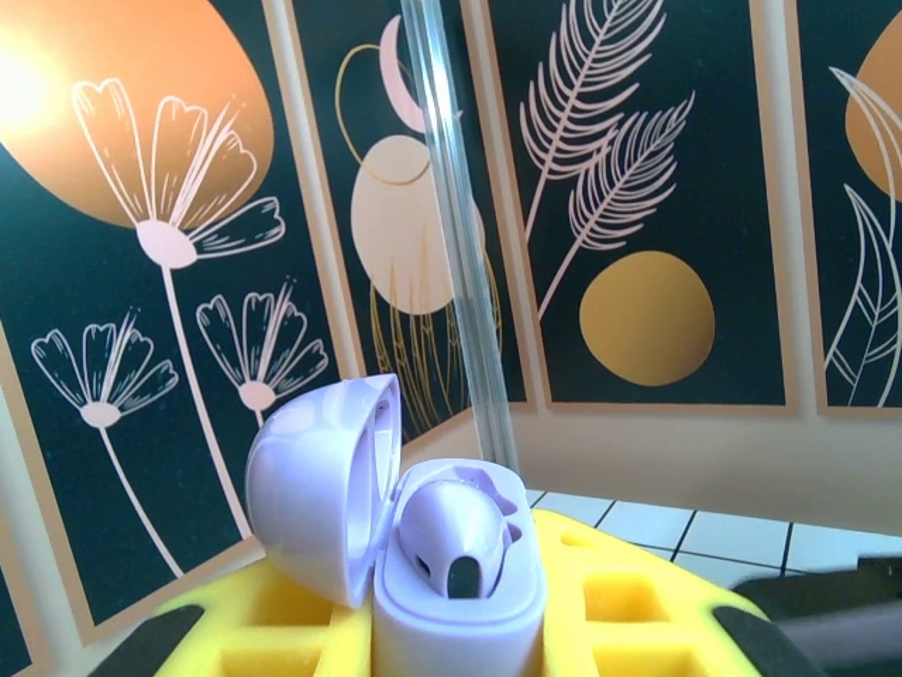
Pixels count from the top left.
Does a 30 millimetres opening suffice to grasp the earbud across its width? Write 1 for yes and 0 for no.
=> 1
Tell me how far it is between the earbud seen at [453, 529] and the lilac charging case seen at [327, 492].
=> The distance is about 16 millimetres.
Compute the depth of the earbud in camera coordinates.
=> Somewhere near 67 millimetres.
